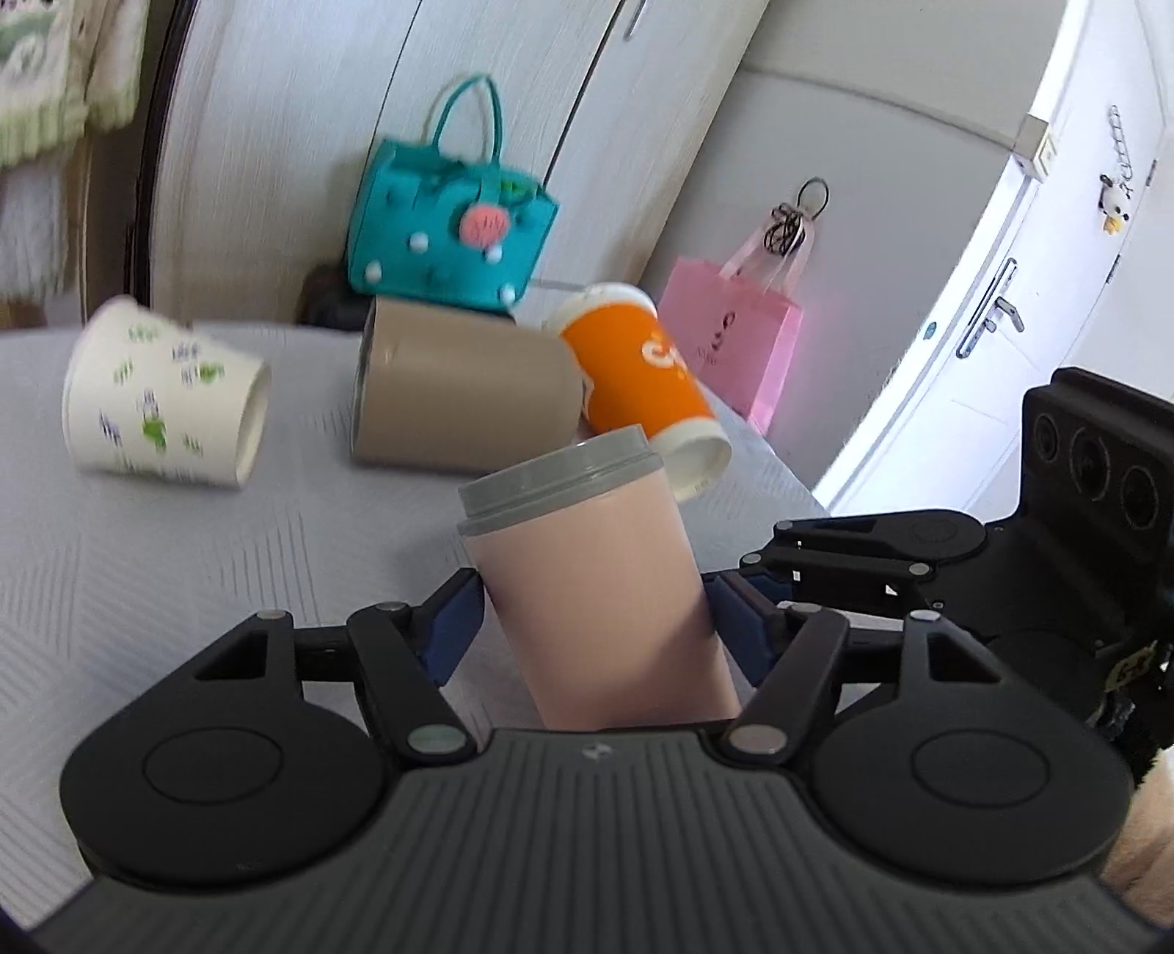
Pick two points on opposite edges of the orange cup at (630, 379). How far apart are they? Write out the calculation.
Physical size: about 14.9 cm
Endpoints: (582, 292), (694, 495)
Size in pixels = sqrt((694 - 582)^2 + (495 - 292)^2) = 232 px
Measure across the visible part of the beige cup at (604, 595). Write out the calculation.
Physical size: about 5.3 cm
Endpoints: (503, 629), (696, 566)
Size in pixels = sqrt((696 - 503)^2 + (629 - 566)^2) = 203 px
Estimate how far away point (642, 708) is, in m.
0.12
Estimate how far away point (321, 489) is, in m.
0.22
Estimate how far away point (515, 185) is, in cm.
73.4
